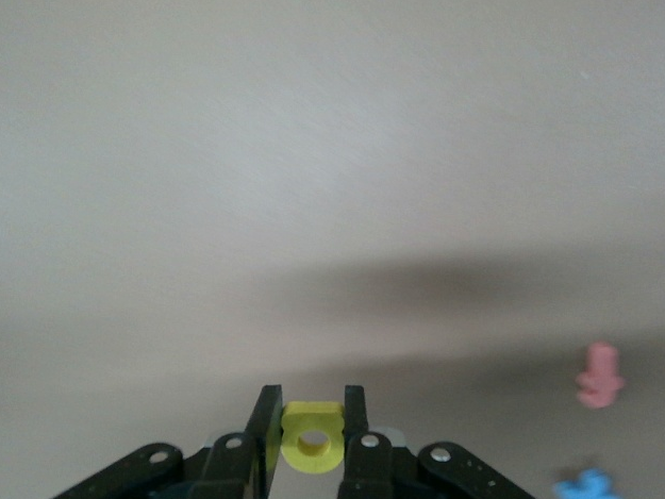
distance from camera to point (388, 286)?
about 8.7 inches
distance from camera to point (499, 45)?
about 8.0 inches
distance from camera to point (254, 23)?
about 8.4 inches
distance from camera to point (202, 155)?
about 8.7 inches
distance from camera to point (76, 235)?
about 9.2 inches
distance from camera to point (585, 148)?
about 8.0 inches
